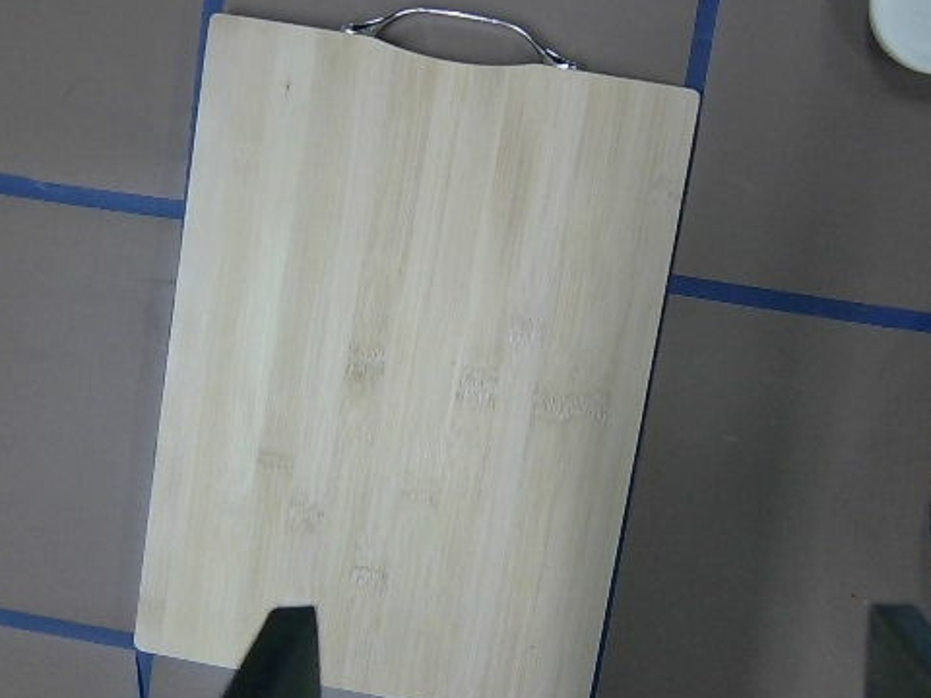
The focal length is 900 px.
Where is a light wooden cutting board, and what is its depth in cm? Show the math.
Position in the image: (429, 243)
Edges: (349, 690), (453, 64)
Apparent span = sqrt((453 - 349)^2 + (690 - 64)^2) = 635 px
Real span ≈ 32.8 cm
Distance = focal length * real span / apparent span = 900 * 32.8 / 635 = 46.5 cm
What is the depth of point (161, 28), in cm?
45.2
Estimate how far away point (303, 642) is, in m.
0.14
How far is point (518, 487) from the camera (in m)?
0.46
